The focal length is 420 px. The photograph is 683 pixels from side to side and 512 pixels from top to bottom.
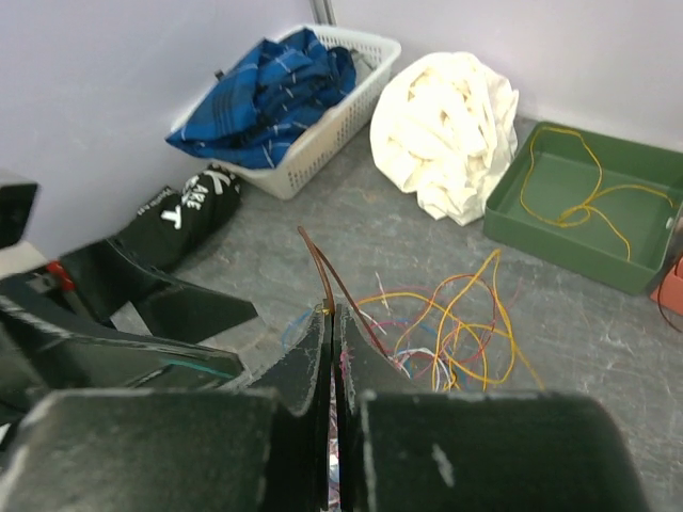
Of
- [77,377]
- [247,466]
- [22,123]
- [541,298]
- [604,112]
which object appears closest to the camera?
[247,466]

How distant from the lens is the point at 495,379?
1.525ft

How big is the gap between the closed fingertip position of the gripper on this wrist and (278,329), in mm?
423

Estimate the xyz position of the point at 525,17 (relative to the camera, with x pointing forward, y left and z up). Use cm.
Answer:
(59.2, -26.7, 34.4)

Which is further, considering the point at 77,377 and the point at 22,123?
the point at 22,123

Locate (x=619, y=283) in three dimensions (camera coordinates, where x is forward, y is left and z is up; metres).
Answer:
(0.477, -0.323, -0.030)

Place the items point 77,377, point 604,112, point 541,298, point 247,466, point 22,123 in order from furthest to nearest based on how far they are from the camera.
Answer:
point 604,112 > point 22,123 > point 541,298 > point 77,377 > point 247,466

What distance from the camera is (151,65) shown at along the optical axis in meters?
0.640

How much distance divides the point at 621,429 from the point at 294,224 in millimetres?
482

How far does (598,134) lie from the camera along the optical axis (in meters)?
0.548

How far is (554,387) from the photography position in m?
0.447

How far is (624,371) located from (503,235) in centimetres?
20.3

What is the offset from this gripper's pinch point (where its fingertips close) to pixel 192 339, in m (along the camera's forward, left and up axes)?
(0.162, 0.108, -0.041)

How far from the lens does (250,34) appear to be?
0.745m

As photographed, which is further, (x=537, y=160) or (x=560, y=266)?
(x=537, y=160)

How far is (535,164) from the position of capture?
0.613 metres

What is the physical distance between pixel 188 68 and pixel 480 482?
2.556ft

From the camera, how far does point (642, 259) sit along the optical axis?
0.497m

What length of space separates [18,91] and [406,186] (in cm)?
52.7

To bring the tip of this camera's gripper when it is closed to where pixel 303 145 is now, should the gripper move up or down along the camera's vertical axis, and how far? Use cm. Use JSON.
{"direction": "up", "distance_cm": 17.8}

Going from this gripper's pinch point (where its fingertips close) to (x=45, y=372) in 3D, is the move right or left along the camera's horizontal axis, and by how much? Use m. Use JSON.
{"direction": "left", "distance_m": 0.135}

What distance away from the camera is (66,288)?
25.5 centimetres

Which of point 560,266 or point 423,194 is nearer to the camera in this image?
point 560,266

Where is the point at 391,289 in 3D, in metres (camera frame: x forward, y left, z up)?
(0.555, -0.068, -0.043)

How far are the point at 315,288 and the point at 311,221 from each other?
12.0 centimetres

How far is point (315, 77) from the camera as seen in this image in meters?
0.571

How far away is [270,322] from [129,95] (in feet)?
1.357
